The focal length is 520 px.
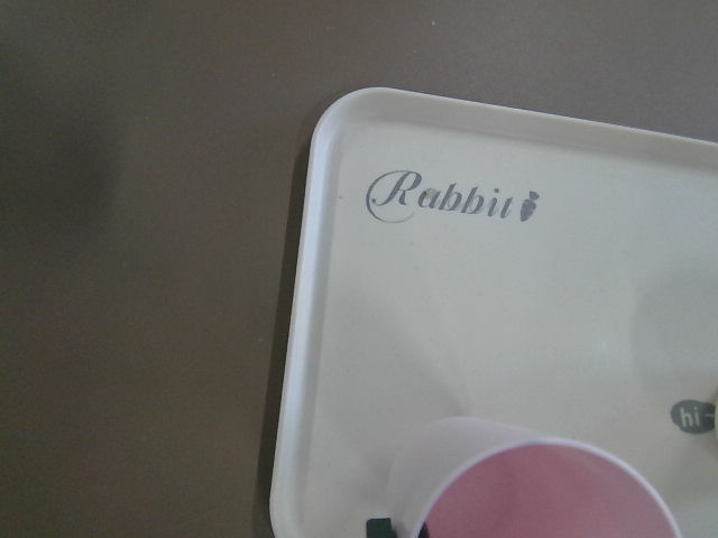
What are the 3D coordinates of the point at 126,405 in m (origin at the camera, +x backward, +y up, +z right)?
(-0.221, -0.056, -0.099)

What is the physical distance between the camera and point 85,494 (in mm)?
212

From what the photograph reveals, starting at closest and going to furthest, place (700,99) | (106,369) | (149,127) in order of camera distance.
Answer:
(106,369) → (149,127) → (700,99)

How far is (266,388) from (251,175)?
9.9cm

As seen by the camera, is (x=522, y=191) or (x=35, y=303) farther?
(x=522, y=191)

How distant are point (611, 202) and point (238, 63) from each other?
0.663 ft

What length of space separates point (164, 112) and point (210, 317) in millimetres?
100

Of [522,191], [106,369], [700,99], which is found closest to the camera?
[106,369]

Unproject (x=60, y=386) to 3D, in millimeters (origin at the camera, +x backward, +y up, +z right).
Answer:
(-218, -48, -125)

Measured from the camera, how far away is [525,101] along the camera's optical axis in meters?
0.28

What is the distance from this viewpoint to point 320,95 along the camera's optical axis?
0.26 meters

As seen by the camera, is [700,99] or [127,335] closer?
[127,335]

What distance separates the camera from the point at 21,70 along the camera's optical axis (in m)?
0.24

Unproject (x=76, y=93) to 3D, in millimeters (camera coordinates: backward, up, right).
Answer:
(-241, 83, -131)

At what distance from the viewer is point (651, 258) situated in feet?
0.88

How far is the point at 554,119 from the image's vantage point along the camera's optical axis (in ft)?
0.87

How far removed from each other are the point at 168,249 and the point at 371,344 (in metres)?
0.10

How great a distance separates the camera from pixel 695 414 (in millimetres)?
257

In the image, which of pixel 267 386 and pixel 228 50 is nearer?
pixel 267 386

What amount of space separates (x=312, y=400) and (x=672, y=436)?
0.578 feet

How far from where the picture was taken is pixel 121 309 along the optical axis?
0.745ft

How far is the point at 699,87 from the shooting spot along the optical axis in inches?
11.58
